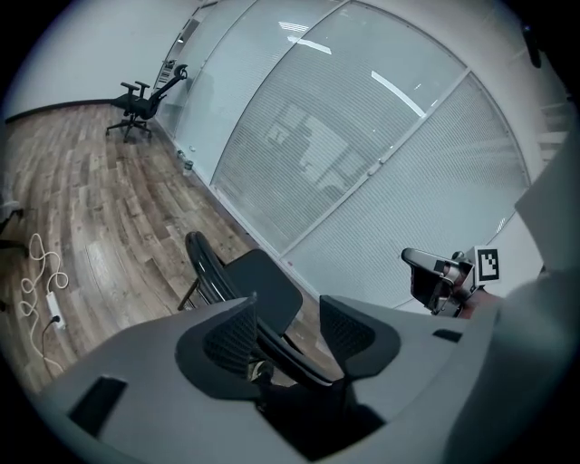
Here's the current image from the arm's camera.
60cm: is the spot at (237, 216) farther than that from the camera? Yes or no?
Yes
49cm: is the spot at (399, 135) farther than that from the camera? Yes or no?
Yes
200cm: is the spot at (213, 130) farther than that from the camera? Yes or no?
No
200cm: is the spot at (385, 272) farther than that from the camera? Yes or no?
No
300cm: is the spot at (222, 202) farther than that from the camera? Yes or no?
No
